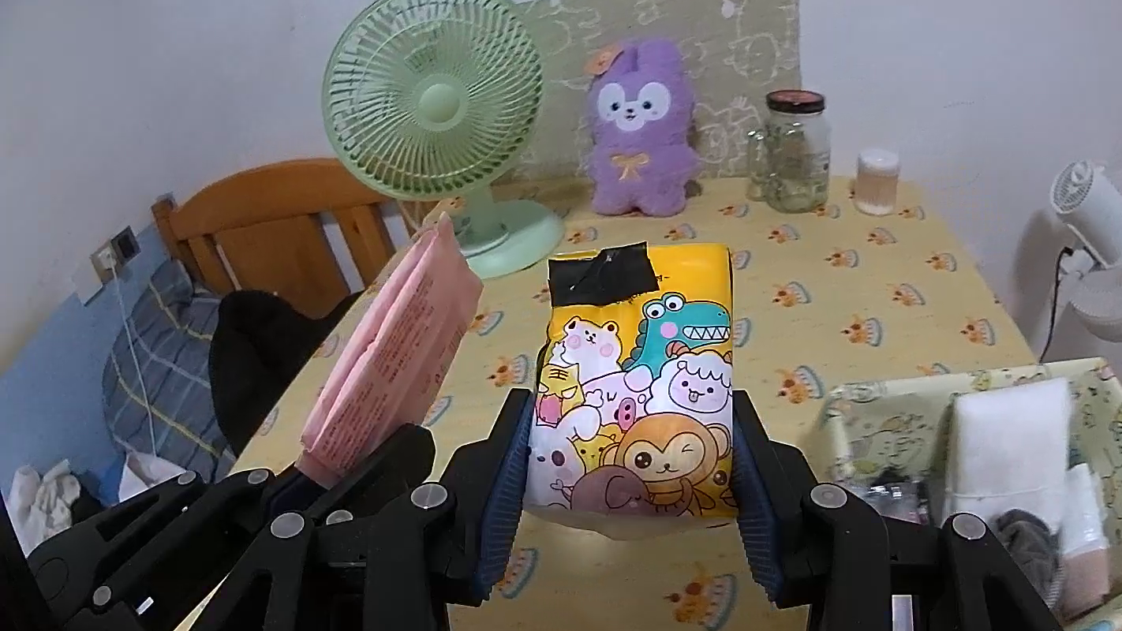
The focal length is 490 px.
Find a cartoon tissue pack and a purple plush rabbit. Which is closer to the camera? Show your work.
Cartoon tissue pack: at (633, 393), depth: about 10.9 cm
Purple plush rabbit: at (641, 166), depth: about 57.2 cm
Compare the depths: 10.9 < 57.2
Closer: cartoon tissue pack
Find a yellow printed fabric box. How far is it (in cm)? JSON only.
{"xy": [874, 425], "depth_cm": 21.9}
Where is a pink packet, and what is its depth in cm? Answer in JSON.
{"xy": [383, 382], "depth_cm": 12.1}
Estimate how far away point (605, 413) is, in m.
0.108
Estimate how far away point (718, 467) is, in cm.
9.5
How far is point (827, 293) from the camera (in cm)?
43.4
